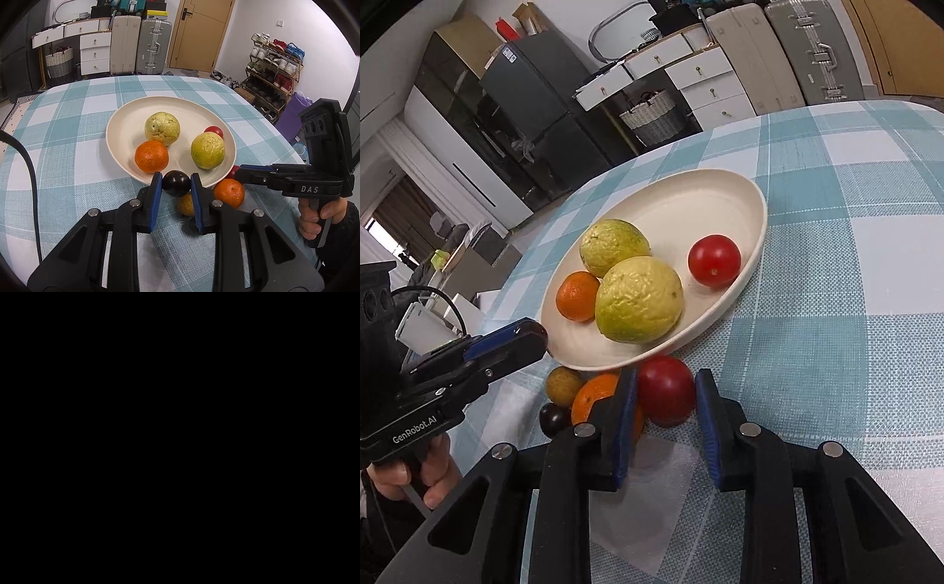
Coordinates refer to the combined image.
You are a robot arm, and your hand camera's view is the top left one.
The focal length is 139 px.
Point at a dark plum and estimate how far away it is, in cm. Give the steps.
Position in the image: (176, 183)
Endpoints: (170, 195), (183, 172)
Apparent size = √((183 − 170)² + (195 − 172)²) = 26 px
Physical size ≈ 2.3 cm
Distance = focal length × physical size ÷ apparent size = 139 × 2.3 ÷ 26 = 12.3 cm
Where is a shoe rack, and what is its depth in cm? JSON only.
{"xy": [272, 74], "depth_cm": 120.9}
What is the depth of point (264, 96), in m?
1.352
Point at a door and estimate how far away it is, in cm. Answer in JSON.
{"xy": [200, 33], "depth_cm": 174.5}
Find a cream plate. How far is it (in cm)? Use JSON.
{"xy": [126, 125], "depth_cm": 21.5}
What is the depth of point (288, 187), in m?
0.098
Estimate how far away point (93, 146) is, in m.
0.184
